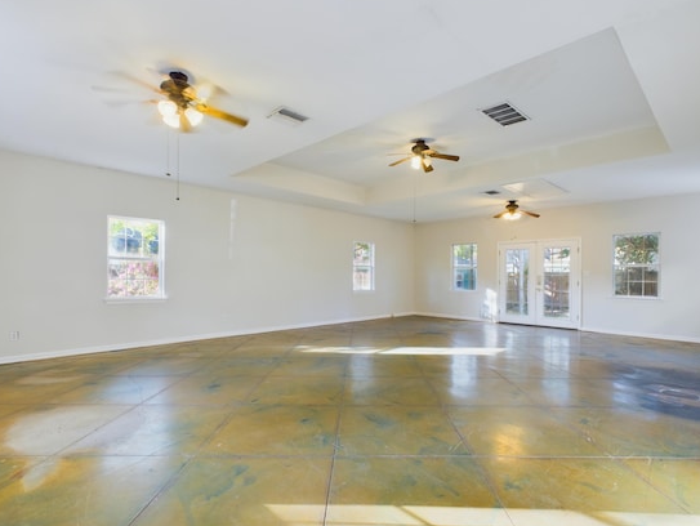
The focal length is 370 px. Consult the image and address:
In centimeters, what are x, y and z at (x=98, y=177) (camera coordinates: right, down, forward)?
(-377, -129, 572)

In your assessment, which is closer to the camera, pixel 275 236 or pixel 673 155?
pixel 673 155

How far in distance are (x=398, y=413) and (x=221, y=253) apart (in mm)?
4883

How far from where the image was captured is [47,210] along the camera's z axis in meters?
5.31

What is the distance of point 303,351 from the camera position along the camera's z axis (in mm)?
5856

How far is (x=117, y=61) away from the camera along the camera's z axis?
9.33ft

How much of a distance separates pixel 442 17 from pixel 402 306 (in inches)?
346

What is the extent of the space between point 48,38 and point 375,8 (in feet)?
7.33

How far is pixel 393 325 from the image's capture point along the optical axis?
866 centimetres

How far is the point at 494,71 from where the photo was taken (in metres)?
2.77

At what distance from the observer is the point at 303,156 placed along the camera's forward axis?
19.7 ft

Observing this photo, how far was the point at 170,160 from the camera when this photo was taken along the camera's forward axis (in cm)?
528

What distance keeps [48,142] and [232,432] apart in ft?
14.1

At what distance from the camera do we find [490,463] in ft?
7.94

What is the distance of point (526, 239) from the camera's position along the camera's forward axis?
341 inches

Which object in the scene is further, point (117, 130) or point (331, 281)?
point (331, 281)

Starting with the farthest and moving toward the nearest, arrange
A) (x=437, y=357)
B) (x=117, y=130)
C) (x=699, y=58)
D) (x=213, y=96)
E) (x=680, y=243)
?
(x=680, y=243) → (x=437, y=357) → (x=117, y=130) → (x=213, y=96) → (x=699, y=58)

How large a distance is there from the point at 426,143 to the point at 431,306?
622cm

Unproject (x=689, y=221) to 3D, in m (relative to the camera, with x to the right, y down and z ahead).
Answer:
(6.14, -0.76, 6.42)

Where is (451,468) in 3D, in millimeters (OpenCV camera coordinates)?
(660, 1322, 2363)

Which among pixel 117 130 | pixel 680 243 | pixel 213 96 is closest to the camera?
pixel 213 96

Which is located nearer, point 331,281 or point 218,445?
point 218,445

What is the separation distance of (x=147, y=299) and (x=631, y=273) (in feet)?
29.4
